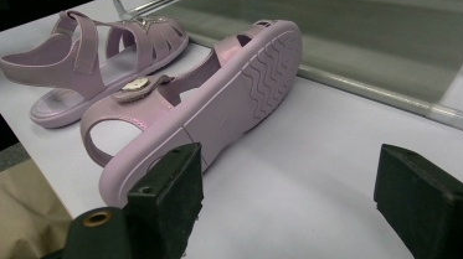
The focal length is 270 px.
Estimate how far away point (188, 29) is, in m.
0.364
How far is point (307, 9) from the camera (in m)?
0.360
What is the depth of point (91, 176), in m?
0.201
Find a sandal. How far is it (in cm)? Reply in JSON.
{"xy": [242, 81], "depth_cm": 16.5}
